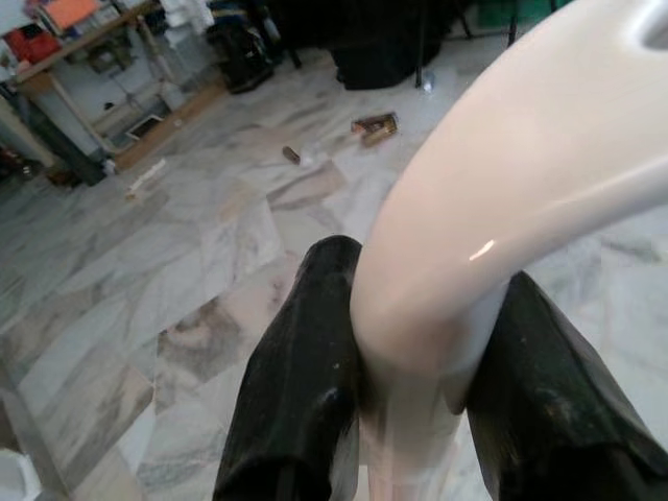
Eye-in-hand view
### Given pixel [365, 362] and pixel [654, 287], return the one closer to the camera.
Of pixel [365, 362] and pixel [654, 287], the shallower in depth is pixel [365, 362].

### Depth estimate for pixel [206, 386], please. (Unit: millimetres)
Pixel [206, 386] lies at roughly 1055 millimeters from the camera.

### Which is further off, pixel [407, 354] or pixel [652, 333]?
Between pixel [407, 354] and pixel [652, 333], the more distant from the lens is pixel [652, 333].

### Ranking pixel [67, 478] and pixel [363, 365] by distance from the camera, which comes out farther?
Depth comparison of pixel [67, 478] and pixel [363, 365]: the farther is pixel [67, 478].

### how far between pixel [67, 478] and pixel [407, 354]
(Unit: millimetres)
The 3D distance between pixel [67, 478] and pixel [407, 354] comes to 1290 millimeters.

